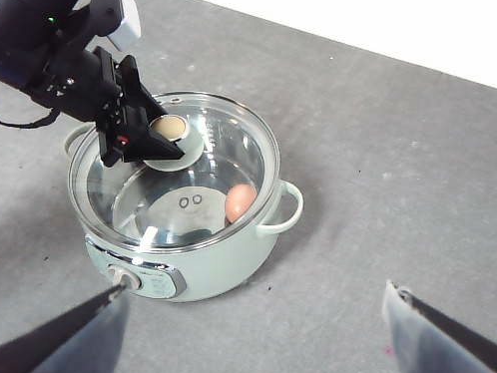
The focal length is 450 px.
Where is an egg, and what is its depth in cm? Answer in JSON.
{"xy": [240, 200], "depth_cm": 54.6}
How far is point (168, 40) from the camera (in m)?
0.87
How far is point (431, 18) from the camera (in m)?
0.75
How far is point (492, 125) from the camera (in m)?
0.73
